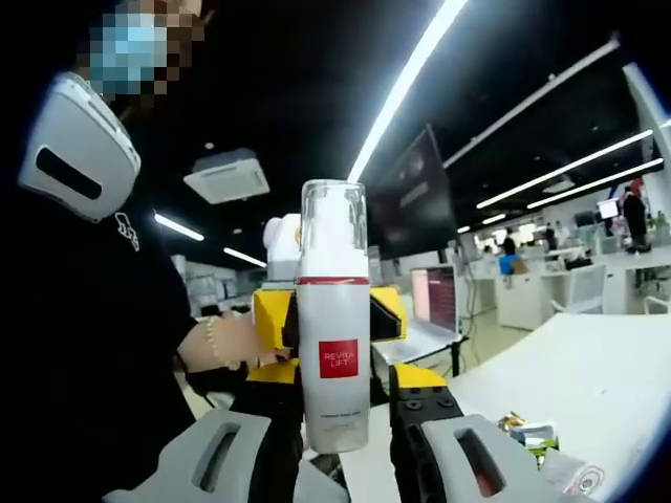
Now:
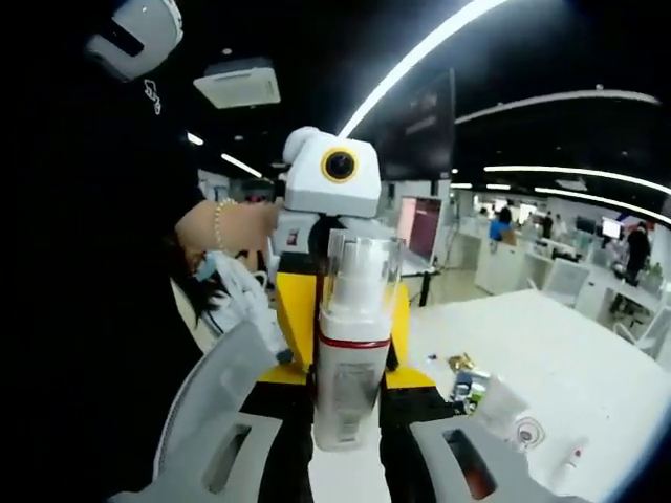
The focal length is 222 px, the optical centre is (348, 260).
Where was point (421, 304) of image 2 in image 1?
[455, 374]
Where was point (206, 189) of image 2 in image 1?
[214, 283]
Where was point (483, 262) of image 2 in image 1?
[502, 301]
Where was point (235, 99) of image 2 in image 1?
[226, 193]
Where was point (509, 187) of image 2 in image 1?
[503, 215]
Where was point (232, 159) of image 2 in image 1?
[234, 252]
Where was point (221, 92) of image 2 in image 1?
[212, 188]
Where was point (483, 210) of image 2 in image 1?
[487, 247]
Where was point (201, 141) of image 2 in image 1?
[202, 237]
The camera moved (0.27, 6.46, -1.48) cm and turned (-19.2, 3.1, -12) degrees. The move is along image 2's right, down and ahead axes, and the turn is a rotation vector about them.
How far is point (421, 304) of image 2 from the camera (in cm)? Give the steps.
In image 1: (455, 374)
Lens distortion: too large to triangulate
Depth by eye ≈ 92.0 cm
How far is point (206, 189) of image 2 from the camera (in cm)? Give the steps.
In image 1: (214, 283)
Lens distortion: too large to triangulate
Depth by eye ≈ 451.4 cm
